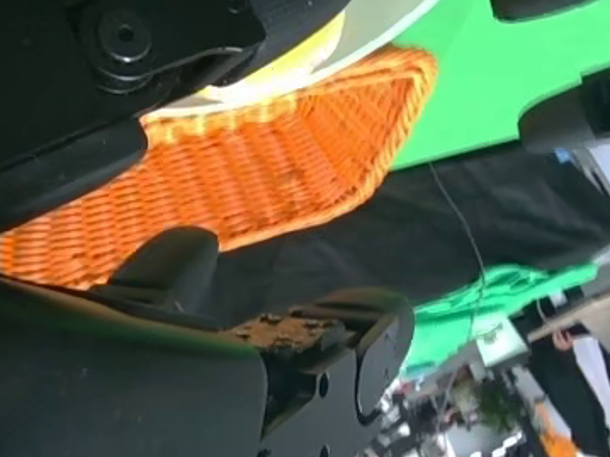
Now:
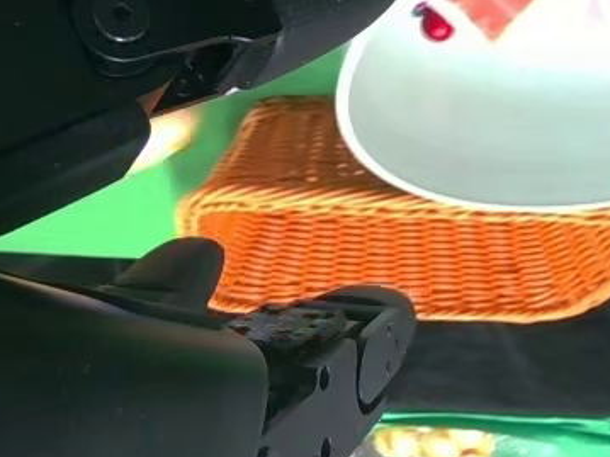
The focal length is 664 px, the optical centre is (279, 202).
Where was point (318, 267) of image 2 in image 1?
[100, 231]
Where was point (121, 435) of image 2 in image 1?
on the gripper
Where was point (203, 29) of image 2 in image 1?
on the gripper
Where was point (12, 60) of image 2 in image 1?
on the gripper
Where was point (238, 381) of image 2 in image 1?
on the gripper
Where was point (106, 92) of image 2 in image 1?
on the gripper
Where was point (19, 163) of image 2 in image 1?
on the gripper
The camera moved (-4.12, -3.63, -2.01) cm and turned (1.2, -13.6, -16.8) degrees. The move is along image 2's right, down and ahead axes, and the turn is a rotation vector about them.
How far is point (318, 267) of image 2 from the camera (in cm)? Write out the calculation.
In image 1: (100, 231)
Lens distortion: small
Corrected for the turn = (100, 231) rotated by (-1.2, 13.6, 16.8) degrees = (257, 215)
Shift in x = 257 - 318 = -61 px
Pixels from centre = 257 - 279 = -22 px
Depth = (focal length * move right - pixels from centre * move ahead) / shift = (664 * (-4.12) - (-22) * (-2.01)) / (-61) = (-2735.68 - 44.22) / (-61) = -2779.9 / (-61) = 45.6 cm
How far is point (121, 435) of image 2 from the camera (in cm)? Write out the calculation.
In image 1: it moves with the camera, so can't triangulate
Depth by eye ≈ 6.4 cm
